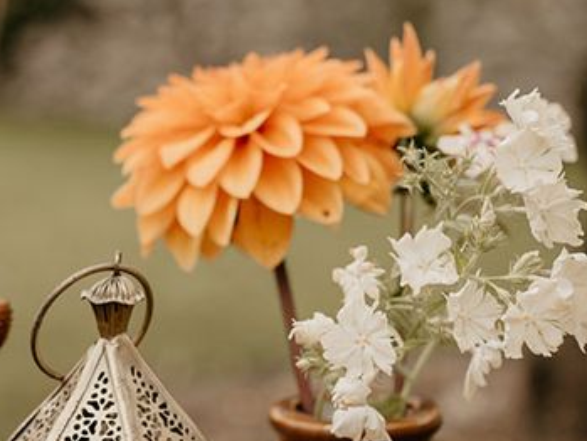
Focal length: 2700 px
The distance between the lens and the white flower sprig near x=463, y=273 is 98 centimetres.
From where the picture was taken, the spot at x=232, y=160 is about 102 centimetres away.
In camera coordinates, the orange dahlia flower near x=254, y=154 has a depth of 101 centimetres.
In this image, the depth of the spot at x=174, y=137 is roughly 103 centimetres.
The actual distance between the spot at x=174, y=137 and the orange dahlia flower near x=254, y=154 is close to 4 centimetres.
